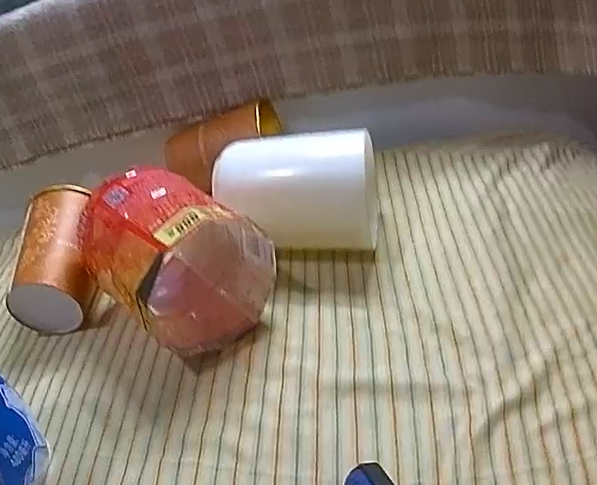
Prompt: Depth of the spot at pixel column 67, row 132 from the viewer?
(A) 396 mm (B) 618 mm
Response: (A) 396 mm

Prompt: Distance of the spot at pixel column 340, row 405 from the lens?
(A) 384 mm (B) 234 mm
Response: (B) 234 mm

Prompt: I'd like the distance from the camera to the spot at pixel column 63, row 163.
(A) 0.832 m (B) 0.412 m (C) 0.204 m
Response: (B) 0.412 m

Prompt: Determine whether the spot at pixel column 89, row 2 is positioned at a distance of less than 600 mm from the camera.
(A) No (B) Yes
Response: (B) Yes

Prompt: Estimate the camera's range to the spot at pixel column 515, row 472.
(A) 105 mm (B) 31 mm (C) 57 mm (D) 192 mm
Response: (D) 192 mm

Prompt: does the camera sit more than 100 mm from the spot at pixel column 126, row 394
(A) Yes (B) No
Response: (A) Yes

